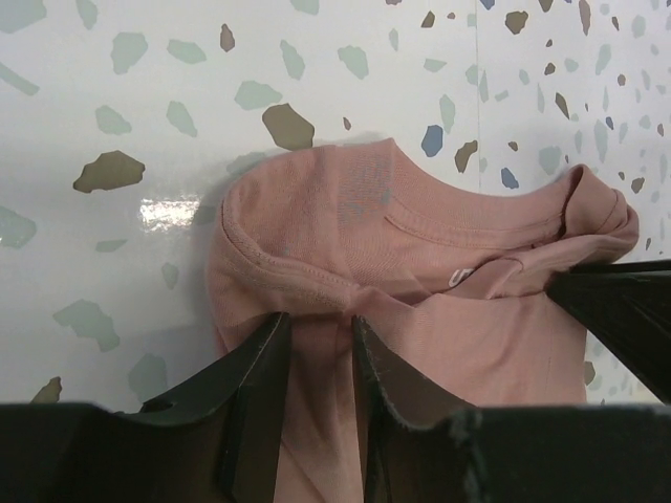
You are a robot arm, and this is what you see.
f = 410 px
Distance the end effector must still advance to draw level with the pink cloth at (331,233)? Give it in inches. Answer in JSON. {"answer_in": 1.1}
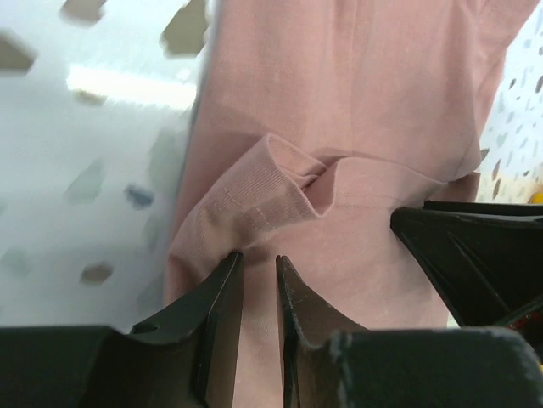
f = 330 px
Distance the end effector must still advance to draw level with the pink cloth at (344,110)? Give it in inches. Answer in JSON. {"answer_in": 2.6}
